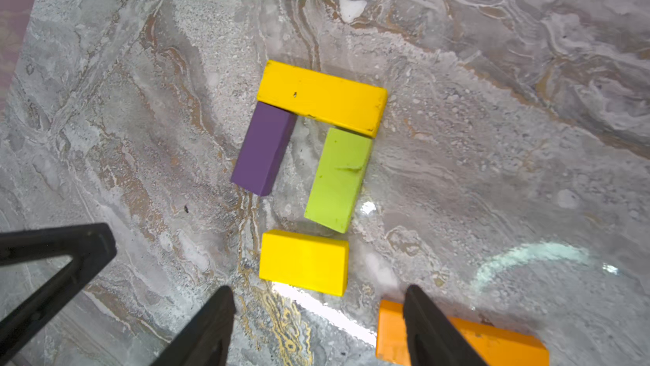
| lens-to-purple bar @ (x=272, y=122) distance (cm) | 19.0 |
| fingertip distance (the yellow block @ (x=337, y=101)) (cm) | 11.6 |
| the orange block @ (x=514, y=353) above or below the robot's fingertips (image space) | below |
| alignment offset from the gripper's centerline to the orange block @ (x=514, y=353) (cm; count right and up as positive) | (+10.6, -6.5) |
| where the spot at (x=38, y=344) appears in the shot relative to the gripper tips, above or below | below |
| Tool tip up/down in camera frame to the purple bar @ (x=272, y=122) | up |
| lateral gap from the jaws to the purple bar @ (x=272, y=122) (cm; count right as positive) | -3.3 |
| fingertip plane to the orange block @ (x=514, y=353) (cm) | 1.9 |
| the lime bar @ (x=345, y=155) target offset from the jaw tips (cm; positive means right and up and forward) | (+1.8, +0.9, +9.1) |
